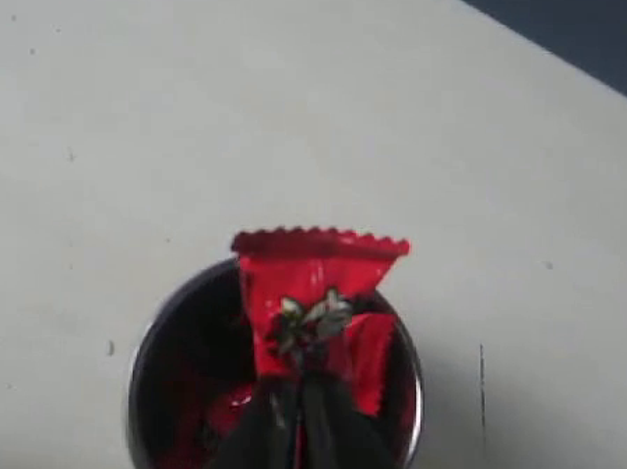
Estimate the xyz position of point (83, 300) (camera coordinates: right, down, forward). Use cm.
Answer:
(-7.5, 2.2, 22.3)

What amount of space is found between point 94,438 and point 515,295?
0.491ft

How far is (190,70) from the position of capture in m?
0.25

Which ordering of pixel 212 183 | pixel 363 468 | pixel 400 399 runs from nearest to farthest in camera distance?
1. pixel 363 468
2. pixel 400 399
3. pixel 212 183

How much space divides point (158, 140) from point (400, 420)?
0.447ft

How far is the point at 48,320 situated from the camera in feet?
0.72

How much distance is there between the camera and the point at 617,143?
27.2 centimetres

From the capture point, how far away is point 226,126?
0.817 feet

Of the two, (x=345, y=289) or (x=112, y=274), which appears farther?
(x=112, y=274)

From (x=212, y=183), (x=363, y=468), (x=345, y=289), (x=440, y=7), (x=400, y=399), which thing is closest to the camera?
(x=363, y=468)

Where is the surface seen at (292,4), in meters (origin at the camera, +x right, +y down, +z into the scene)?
(-0.008, -0.089, 0.268)

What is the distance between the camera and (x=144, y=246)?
0.759 ft

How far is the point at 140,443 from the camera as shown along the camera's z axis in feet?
0.47

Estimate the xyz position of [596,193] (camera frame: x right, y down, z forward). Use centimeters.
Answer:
(10.7, -1.6, 26.4)

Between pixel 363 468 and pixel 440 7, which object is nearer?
pixel 363 468

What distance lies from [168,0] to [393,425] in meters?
0.18

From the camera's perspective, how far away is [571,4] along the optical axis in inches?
10.92

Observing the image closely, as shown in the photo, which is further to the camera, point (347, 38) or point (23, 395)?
point (347, 38)

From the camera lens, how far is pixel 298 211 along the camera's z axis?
24.3cm

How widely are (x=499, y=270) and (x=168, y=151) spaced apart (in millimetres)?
125

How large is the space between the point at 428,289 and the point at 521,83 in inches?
3.73

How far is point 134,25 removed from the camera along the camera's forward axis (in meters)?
0.26

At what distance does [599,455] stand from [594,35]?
16.0 cm
